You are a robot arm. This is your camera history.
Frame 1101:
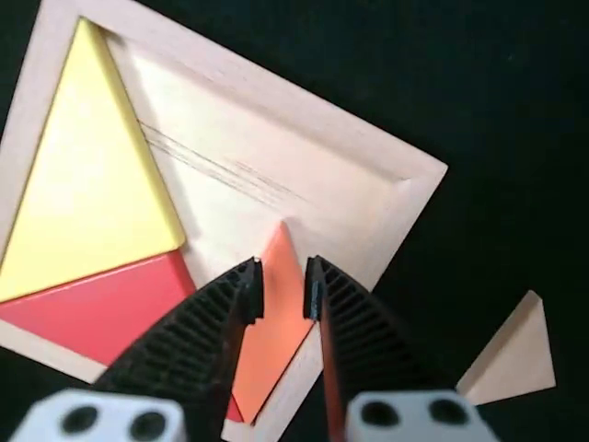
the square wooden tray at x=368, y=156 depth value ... 0.135 m
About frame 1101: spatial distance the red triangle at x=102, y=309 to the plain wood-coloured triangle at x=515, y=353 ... 0.148 m
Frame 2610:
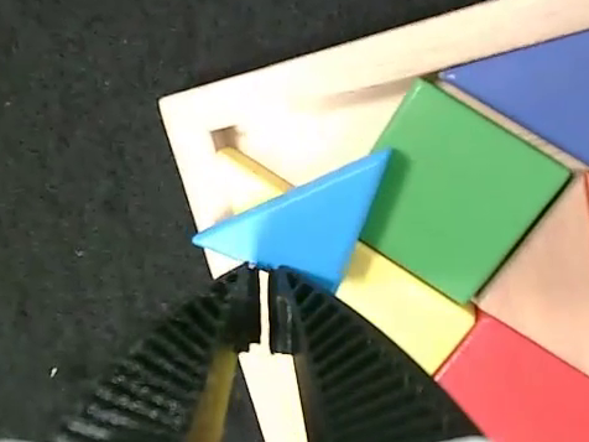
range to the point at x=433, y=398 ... 0.092 m
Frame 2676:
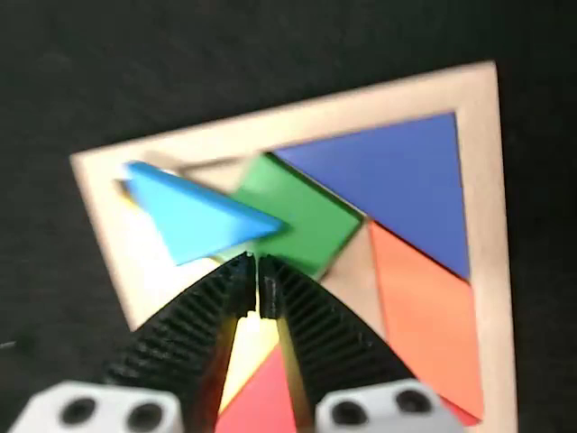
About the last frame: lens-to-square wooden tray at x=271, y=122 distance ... 0.124 m
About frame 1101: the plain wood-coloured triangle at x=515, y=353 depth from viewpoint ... 0.152 m
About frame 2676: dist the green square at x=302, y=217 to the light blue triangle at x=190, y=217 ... 0.035 m
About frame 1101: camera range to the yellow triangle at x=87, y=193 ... 0.136 m
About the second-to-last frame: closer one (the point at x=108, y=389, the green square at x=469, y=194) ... The point at x=108, y=389
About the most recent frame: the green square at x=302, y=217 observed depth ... 0.128 m
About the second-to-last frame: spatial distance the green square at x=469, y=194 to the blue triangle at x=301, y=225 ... 0.038 m
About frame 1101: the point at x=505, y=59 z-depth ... 0.128 m
